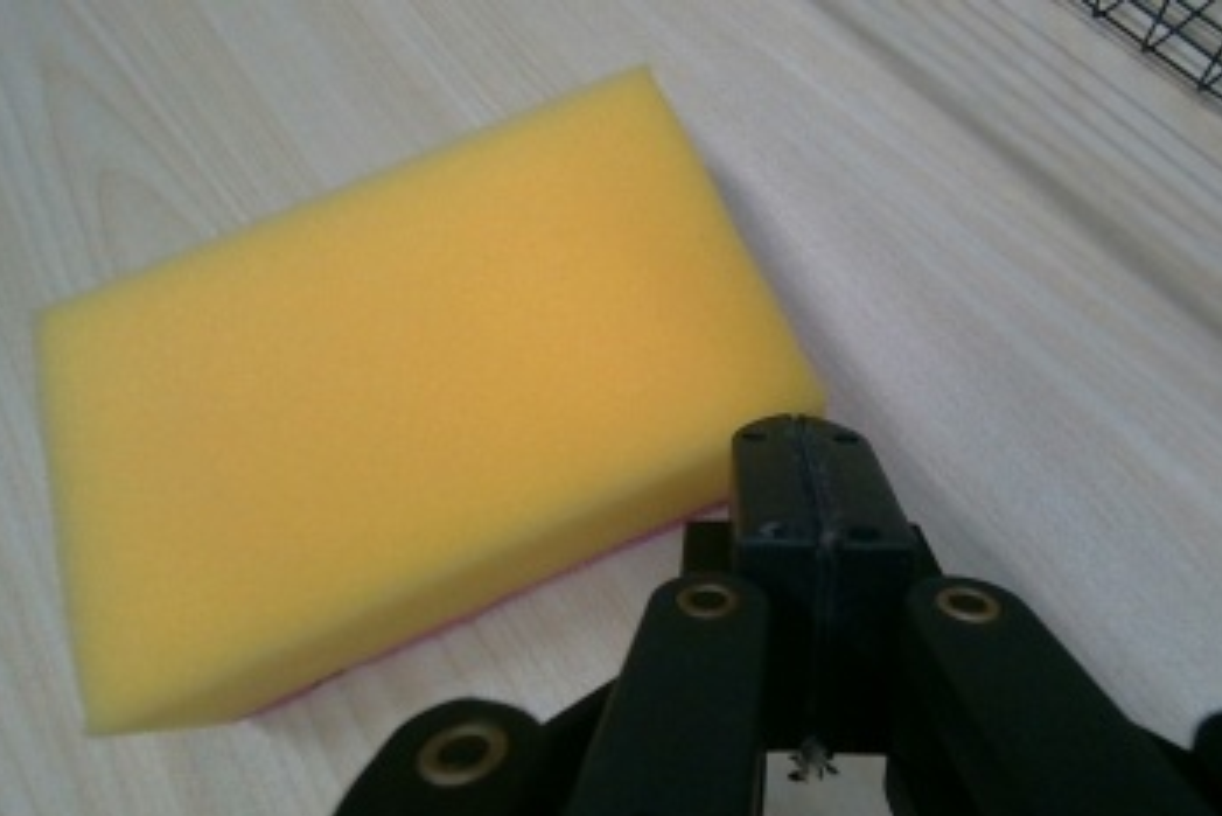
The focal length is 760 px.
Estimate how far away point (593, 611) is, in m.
0.129
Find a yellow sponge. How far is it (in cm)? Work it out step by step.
Location: (393, 400)
Endpoints: (60, 547), (748, 260)
Size in pixels = √((748 - 60)² + (547 - 260)²) = 745 px
True size ≈ 10.9 cm
Distance from the camera = focal length · true size / size in pixels = 760 · 10.9 / 745 = 11.1 cm
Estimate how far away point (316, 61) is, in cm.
17.7
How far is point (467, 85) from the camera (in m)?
0.169
